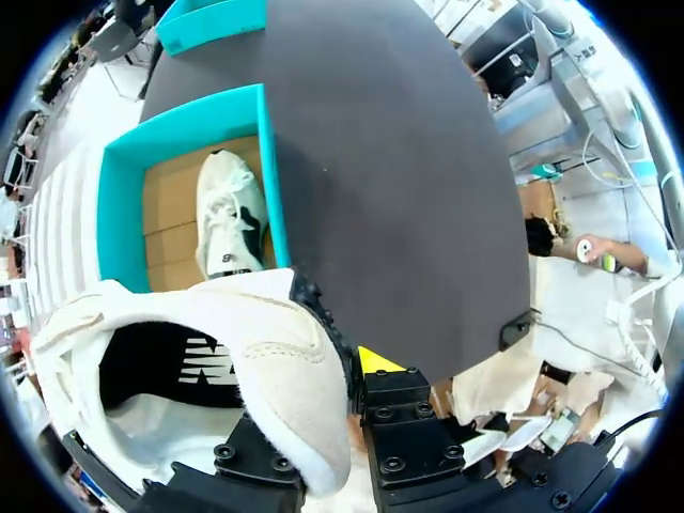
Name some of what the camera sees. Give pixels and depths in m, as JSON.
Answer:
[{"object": "white shoe", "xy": [247, 352], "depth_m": 0.066}]

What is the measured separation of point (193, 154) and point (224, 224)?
0.693ft

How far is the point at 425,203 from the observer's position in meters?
0.424

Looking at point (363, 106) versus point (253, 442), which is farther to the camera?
point (363, 106)

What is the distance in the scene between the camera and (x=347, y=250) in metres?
0.397

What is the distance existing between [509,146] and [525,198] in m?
1.166

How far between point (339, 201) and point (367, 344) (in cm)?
27.0

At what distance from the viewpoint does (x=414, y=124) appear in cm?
41.8

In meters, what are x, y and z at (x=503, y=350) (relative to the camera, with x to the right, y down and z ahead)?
(0.459, 0.247, 0.475)

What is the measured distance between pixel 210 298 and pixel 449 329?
48.6 cm

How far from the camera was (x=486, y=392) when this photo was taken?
0.920 metres

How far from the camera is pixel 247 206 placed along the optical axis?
299 millimetres

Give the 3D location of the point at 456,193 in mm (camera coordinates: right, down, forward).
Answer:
(260, -151, 440)

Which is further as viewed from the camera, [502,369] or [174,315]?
[502,369]

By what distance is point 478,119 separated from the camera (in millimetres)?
459

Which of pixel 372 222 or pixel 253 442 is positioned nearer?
pixel 253 442

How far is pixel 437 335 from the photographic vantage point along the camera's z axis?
437 millimetres

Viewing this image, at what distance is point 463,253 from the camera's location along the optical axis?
0.444m
